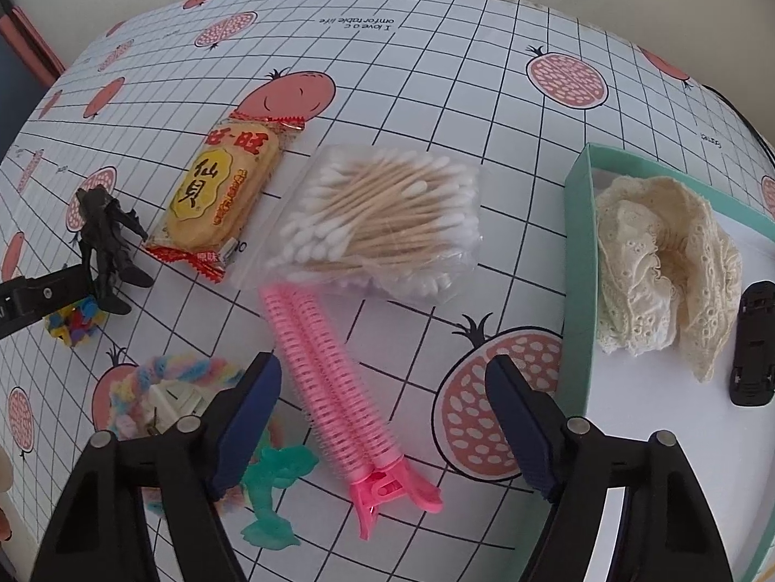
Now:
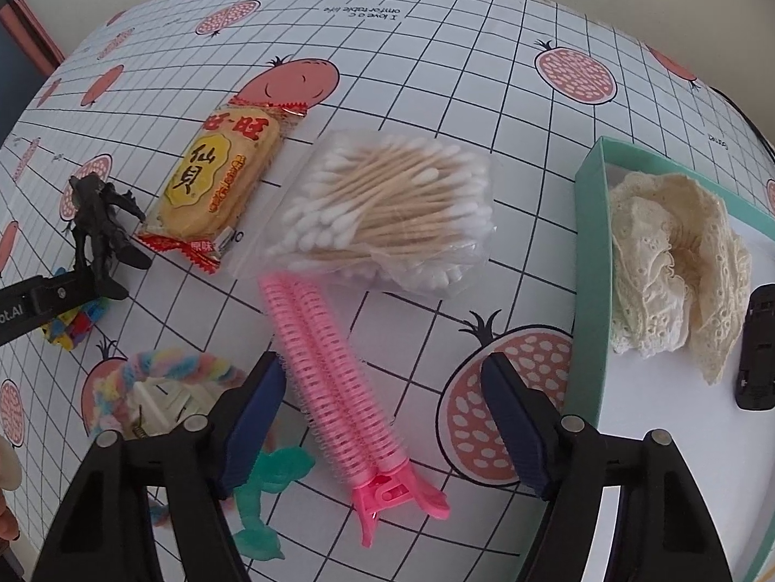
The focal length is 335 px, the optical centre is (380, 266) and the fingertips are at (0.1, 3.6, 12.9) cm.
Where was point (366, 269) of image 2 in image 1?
[360, 278]
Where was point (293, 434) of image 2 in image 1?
[297, 433]
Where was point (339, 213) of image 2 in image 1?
[332, 227]
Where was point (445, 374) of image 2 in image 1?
[439, 374]
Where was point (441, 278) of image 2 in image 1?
[431, 286]
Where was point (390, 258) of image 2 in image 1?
[381, 268]
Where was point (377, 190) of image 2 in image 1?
[368, 204]
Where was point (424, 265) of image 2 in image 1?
[414, 274]
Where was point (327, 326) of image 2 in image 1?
[324, 332]
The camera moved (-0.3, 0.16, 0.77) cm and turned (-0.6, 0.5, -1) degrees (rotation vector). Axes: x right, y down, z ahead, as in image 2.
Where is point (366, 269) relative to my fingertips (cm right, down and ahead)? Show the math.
In image 1: (360, 278)
Lens distortion: small
With the camera's turn undone = (360, 278) rotated by (0.6, -0.5, 1) degrees = (357, 274)
Disparity in x = 357 - 366 = -9 px, too small to triangulate
Depth ≈ 11.8 cm
Right of the camera = (x - centre x) * depth / focal length = (366 - 380) * 11.8 / 335 = -0.5 cm
Down from the camera = (y - centre y) * depth / focal length = (269 - 266) * 11.8 / 335 = 0.1 cm
From the fingertips = (right, down, depth) - fingertips = (-0.5, 0.1, 11.8) - (0.1, 3.6, 12.9) = (-0.6, -3.5, -1.1) cm
Would closing now pinch that exact spot? no
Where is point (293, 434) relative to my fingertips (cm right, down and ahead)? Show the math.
In image 1: (297, 433)
Lens distortion: too large to triangulate
Depth ≈ 11.8 cm
Right of the camera ≈ -3.4 cm
Down from the camera ≈ 6.7 cm
From the fingertips = (right, down, depth) - fingertips = (-3.4, 6.7, 11.8) - (0.1, 3.6, 12.9) = (-3.5, 3.1, -1.1) cm
Would closing now pinch that exact spot? no
